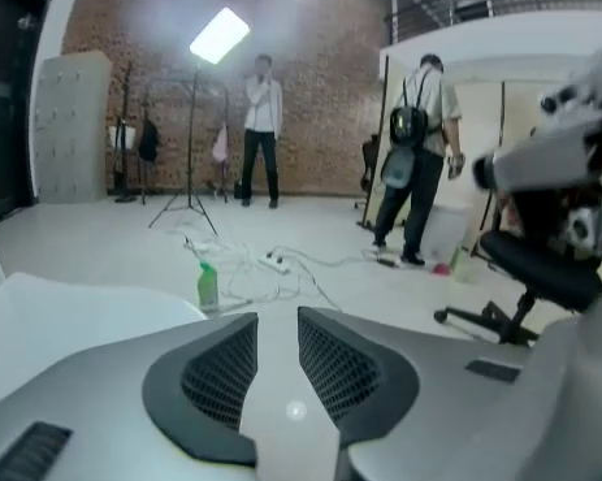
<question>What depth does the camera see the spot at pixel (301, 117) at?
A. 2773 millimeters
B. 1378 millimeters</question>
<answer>A</answer>
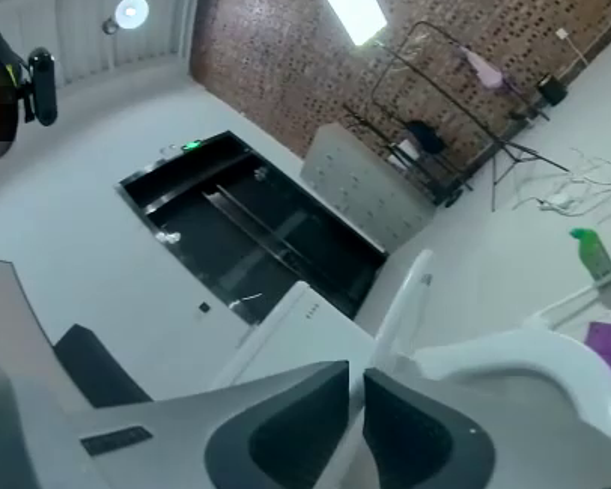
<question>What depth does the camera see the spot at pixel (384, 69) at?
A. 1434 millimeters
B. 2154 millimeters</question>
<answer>B</answer>
